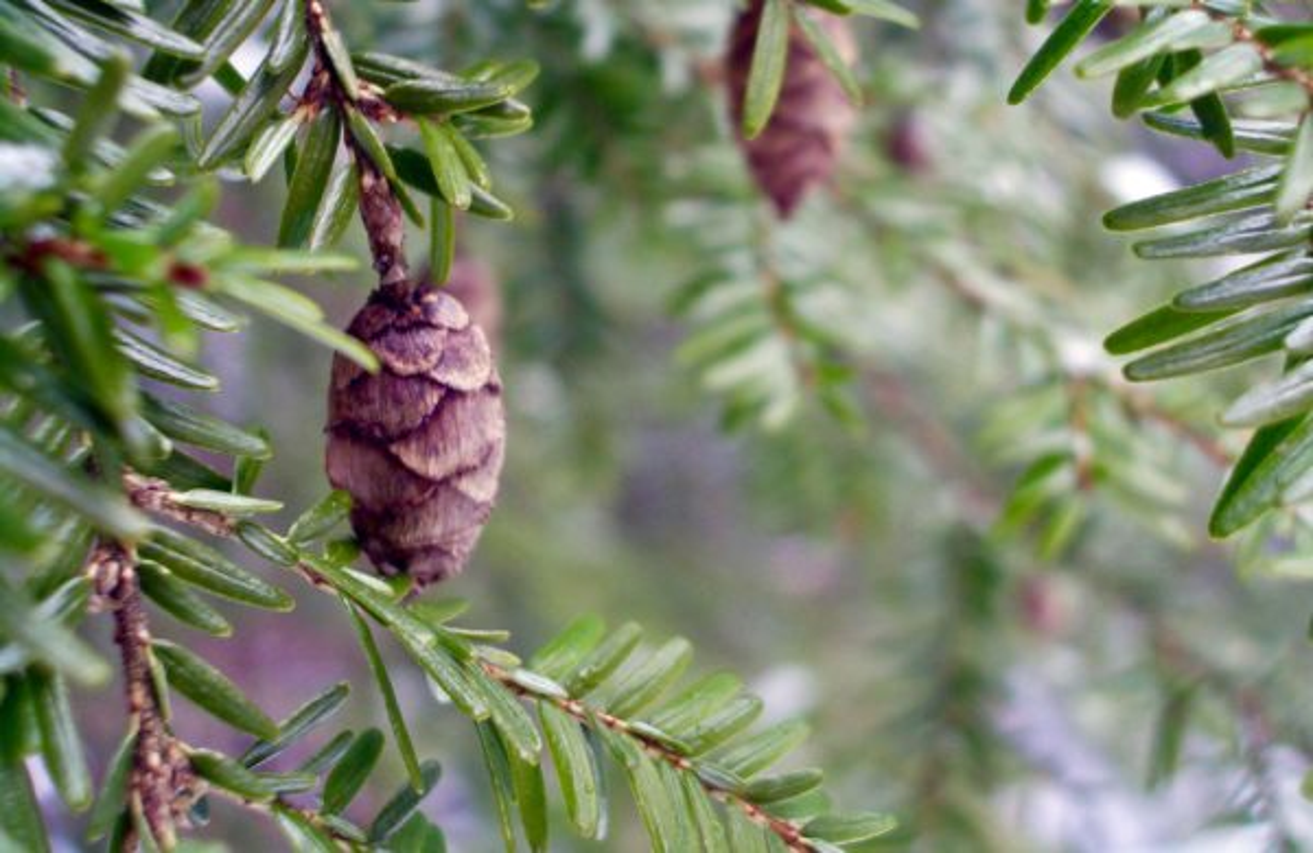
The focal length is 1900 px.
From this vantage point, how far off is the brown twig at (x=143, y=703), in millimeters? A rough figure will do. Answer in JSON.
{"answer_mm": 114}
Distance, the pine cone at (x=416, y=434) to the brown twig at (x=143, y=703), in millimeters? A rough figure will do. Answer in JSON.
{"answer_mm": 25}
Is the gap between the camera and the pine cone at (x=416, y=434) smaller than 260 mm? Answer in JSON.
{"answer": true}
For this image, determine the depth of the spot at pixel (x=359, y=440). Give it in millimeters. A rough figure will do. Answer in JSON.
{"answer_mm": 127}
does the spot at pixel (x=1257, y=305) sit further than 80 mm away from the lens
Answer in JSON.
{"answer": true}
How long would a straight line from the spot at pixel (x=195, y=600) to the spot at pixel (x=147, y=558) be, in millimeters? A rough figure will do. Answer in JSON.
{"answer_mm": 4}
Say the depth of the spot at pixel (x=195, y=600). Give it in millimeters. A rough figure will do. Answer in JSON.
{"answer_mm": 117}
Need depth of the spot at pixel (x=147, y=558) from the camera. Give it in millimeters. A rough figure will do. Answer in JSON.
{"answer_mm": 117}
